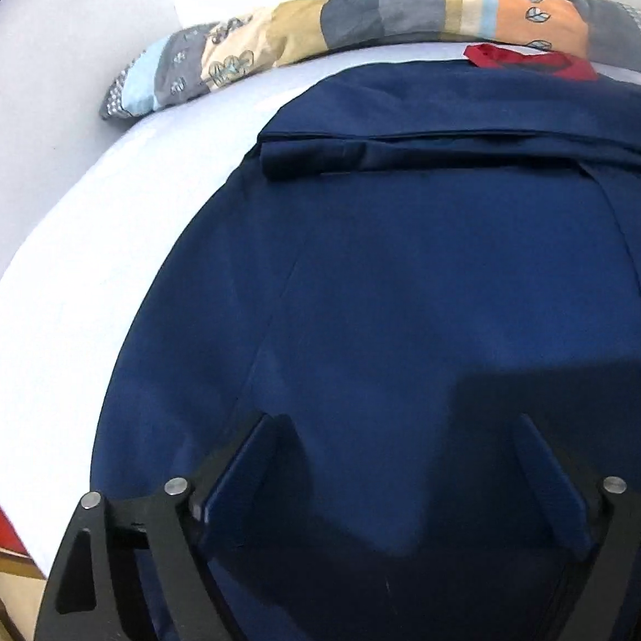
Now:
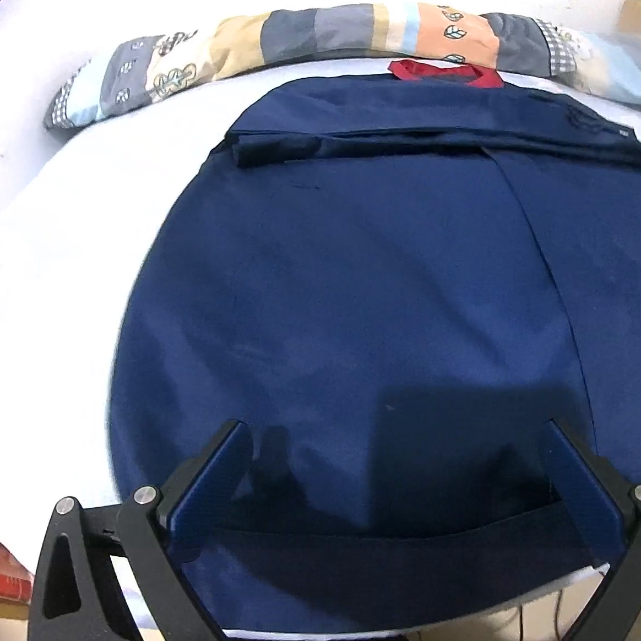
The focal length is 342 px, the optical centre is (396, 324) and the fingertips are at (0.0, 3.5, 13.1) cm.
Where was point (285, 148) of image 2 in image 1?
[320, 158]
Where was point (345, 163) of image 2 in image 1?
[398, 177]
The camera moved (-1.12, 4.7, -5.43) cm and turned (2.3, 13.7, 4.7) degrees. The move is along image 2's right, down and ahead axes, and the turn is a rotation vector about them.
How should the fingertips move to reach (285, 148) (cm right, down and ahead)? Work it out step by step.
Match in image 1: (320, 158)
Lens distortion: too large to triangulate
Estimated depth ≈ 23.2 cm
Right of the camera ≈ -8.7 cm
Down from the camera ≈ -13.8 cm
Offset = (right, down, depth) - fingertips = (-8.7, -13.8, 23.2) - (0.0, 3.5, 13.1) = (-8.7, -17.3, 10.1) cm
Between the fingers? no
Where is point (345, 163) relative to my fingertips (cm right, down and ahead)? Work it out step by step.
Match in image 1: (398, 177)
Lens distortion: too large to triangulate
Estimated depth ≈ 23.5 cm
Right of the camera ≈ -3.8 cm
Down from the camera ≈ -12.1 cm
Offset = (right, down, depth) - fingertips = (-3.8, -12.1, 23.5) - (0.0, 3.5, 13.1) = (-3.8, -15.6, 10.4) cm
Between the fingers? no
